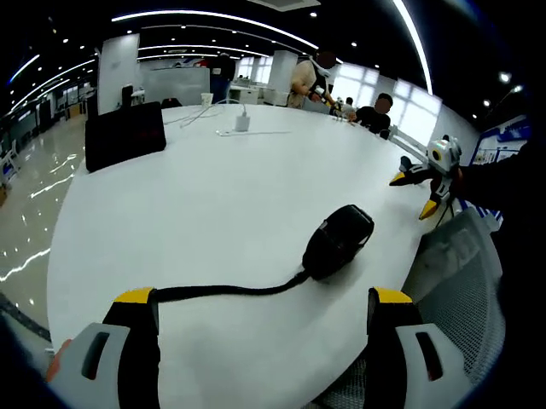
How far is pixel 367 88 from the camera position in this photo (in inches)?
163.94

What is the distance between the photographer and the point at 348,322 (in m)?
0.168

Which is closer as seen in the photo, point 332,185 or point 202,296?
point 202,296

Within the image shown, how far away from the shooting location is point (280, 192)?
341 millimetres

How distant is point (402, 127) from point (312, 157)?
5.156 metres

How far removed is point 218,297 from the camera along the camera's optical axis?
17.0 centimetres

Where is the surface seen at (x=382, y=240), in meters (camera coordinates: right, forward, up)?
(0.216, 0.292, -0.063)

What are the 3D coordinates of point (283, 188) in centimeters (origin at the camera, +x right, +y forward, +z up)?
(2.8, 35.5, 3.7)

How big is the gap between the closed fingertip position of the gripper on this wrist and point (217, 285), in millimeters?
87

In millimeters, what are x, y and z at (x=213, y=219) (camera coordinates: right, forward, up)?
(-82, 258, -18)

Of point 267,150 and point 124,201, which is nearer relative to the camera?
point 124,201

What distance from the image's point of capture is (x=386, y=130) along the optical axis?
1.420 m

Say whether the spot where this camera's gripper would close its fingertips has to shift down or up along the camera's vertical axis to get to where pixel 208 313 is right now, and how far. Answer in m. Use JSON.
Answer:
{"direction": "down", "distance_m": 0.050}

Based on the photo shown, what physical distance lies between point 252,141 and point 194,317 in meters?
0.500

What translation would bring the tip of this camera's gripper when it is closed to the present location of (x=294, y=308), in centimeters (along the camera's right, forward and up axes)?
(2.4, 6.1, -5.4)

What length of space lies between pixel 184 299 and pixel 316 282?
156 millimetres

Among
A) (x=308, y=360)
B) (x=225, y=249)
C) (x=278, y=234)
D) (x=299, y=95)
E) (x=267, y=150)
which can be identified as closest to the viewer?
(x=308, y=360)

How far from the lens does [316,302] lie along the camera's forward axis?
0.612ft

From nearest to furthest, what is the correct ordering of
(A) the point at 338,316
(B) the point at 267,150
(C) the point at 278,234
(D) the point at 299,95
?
(A) the point at 338,316 < (C) the point at 278,234 < (B) the point at 267,150 < (D) the point at 299,95

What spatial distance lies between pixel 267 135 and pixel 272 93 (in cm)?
566.4

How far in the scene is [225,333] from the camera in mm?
142

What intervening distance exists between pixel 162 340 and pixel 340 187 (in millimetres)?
445

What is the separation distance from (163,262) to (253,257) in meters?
0.115

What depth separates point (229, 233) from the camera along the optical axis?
243mm

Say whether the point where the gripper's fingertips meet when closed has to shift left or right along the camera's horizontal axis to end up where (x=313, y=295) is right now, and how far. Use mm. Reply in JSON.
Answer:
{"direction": "right", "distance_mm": 49}

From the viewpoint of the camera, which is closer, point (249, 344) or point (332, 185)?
point (249, 344)

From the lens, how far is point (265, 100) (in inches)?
208.24
